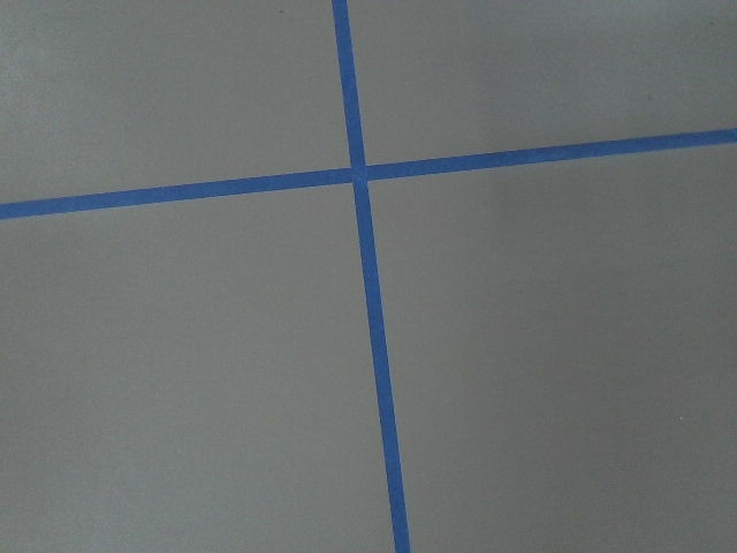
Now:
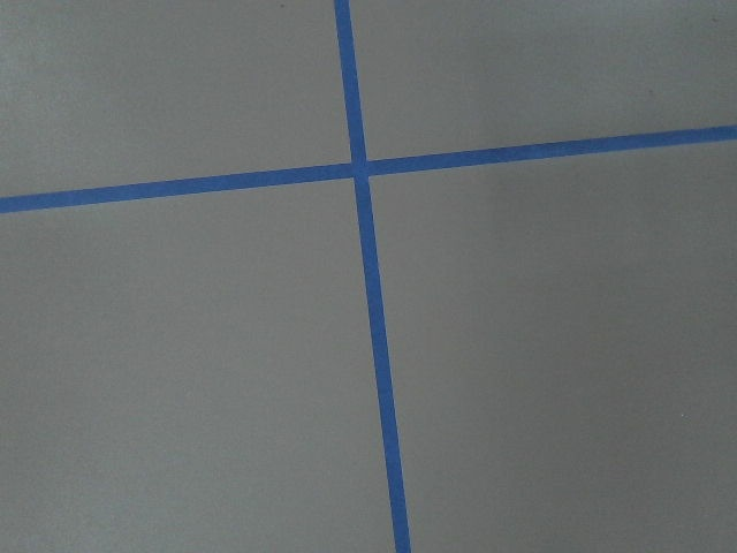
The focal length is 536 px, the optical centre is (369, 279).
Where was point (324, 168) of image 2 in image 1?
[323, 173]
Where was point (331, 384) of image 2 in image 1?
[330, 388]
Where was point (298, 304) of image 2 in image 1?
[298, 309]
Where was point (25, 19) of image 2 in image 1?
[26, 26]
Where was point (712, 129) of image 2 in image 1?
[710, 132]
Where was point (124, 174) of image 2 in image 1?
[124, 180]
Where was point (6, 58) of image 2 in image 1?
[6, 65]
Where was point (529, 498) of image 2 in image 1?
[528, 501]
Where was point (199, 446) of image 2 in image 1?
[200, 450]
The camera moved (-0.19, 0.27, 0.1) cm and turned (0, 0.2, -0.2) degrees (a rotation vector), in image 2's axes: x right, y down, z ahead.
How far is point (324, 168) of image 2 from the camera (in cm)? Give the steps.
Match in image 1: (323, 173)
Lens distortion: small
Without the rotation = (323, 173) rotated by (0, -0.2, 0.2) degrees = (321, 173)
Parallax in y = 173 - 168 = 5 px, too small to triangulate
Depth by eye ≈ 35.5 cm
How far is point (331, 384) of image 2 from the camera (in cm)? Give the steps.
Match in image 1: (330, 388)
Lens distortion: small
Without the rotation = (330, 388) rotated by (0, -0.2, 0.2) degrees = (328, 388)
Parallax in y = 388 - 384 = 4 px, too small to triangulate
Depth by eye ≈ 35.3 cm
